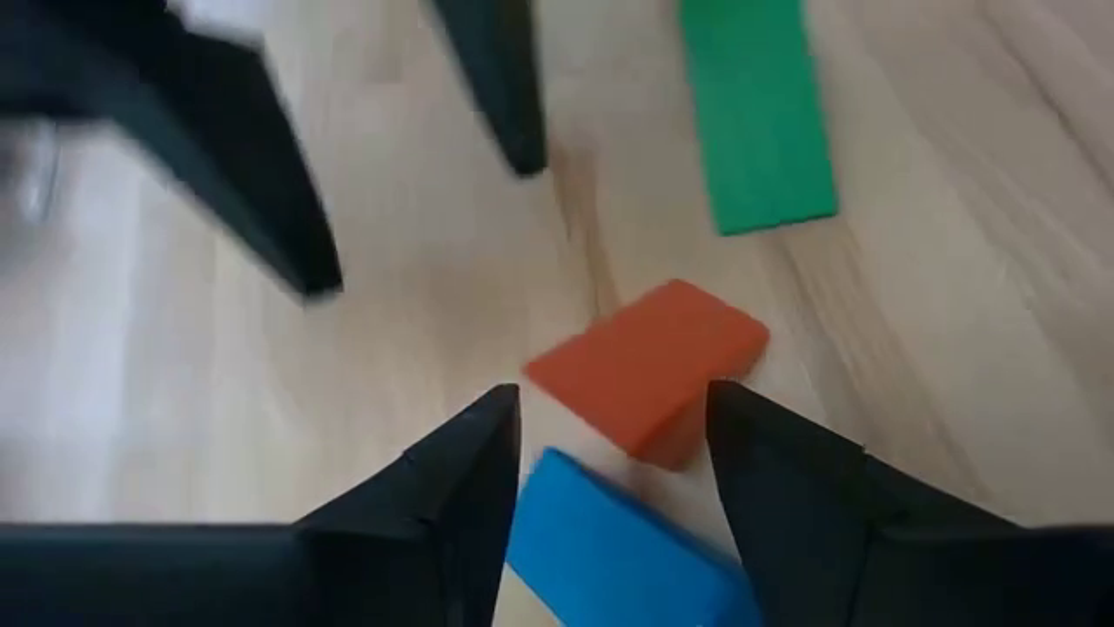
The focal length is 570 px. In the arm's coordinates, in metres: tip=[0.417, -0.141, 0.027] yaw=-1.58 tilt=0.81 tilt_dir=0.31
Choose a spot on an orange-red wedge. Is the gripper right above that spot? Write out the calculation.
Orange-red wedge: pixel (653, 370)
Spot straight below the gripper: (620, 424)
Gap right in the picture ≈ 0.006 m
Gap up in the picture ≈ 0.014 m
Picture right, in the arm's axes = (cos(yaw), sin(yaw)) = (cos(-1.58), sin(-1.58)) = (-0.009, -1.000)
Picture up, in the arm's axes = (-sin(yaw), cos(yaw)) = (1.000, -0.009)
Move = gap right * picture right + gap up * picture up = 0.006 * (-0.009, -1.000) + 0.014 * (1.000, -0.009) = (0.014, -0.006) m
New position = tip + move = (0.417, -0.141) + (0.014, -0.006) = (0.431, -0.147) m
Length of the move = sqrt(0.014^2 + (-0.006)^2) = 0.015 m
Lined up (within 0.02 m)? 0.015 < 0.02, so yes
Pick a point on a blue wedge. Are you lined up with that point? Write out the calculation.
Blue wedge: pixel (608, 549)
Spot straight below the gripper: (620, 424)
Gap right in the picture ≈ -0.006 m
Gap up in the picture ≈ -0.023 m
Picture right, in the arm's axes = (cos(yaw), sin(yaw)) = (cos(-1.58), sin(-1.58)) = (-0.009, -1.000)
Picture up, in the arm's axes = (-sin(yaw), cos(yaw)) = (1.000, -0.009)
Move = gap right * picture right + gap up * picture up = -0.006 * (-0.009, -1.000) + (-0.023) * (1.000, -0.009) = (-0.023, 0.006) m
New position = tip + move = (0.417, -0.141) + (-0.023, 0.006) = (0.394, -0.135) m
Length of the move = sqrt((-0.023)^2 + 0.006^2) = 0.024 m
Lined up (within 0.02 m)? 0.024 >= 0.02, so no
